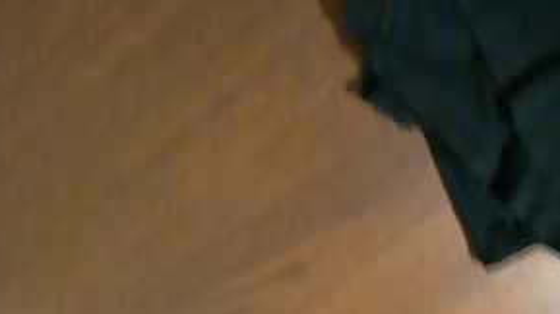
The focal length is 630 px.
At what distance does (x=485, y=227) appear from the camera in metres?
0.303

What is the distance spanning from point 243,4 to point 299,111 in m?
0.056

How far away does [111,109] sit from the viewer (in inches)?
12.29

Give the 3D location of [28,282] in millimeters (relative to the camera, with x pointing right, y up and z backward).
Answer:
(-123, -62, -330)

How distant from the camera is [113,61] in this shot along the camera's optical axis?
308 millimetres

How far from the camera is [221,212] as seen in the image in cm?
31.7

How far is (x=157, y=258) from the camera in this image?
1.062 feet

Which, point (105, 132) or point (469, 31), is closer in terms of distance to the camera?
point (469, 31)

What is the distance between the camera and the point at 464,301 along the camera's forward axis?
31.8cm

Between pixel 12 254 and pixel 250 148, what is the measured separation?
12.9cm

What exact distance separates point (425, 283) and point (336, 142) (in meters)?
0.087

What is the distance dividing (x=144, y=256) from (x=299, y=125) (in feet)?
0.333

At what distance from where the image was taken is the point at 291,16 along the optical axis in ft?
0.979

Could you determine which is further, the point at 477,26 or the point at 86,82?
the point at 86,82

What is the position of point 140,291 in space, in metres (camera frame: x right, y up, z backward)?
(-0.068, -0.068, -0.327)

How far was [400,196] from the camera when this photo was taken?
1.018 ft

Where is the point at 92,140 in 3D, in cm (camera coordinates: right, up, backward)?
(-8.8, 0.8, -31.5)

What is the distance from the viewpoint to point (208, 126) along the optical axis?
310 mm

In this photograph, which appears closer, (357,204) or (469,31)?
(469,31)

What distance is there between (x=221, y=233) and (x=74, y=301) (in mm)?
82

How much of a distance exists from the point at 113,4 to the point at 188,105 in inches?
2.21
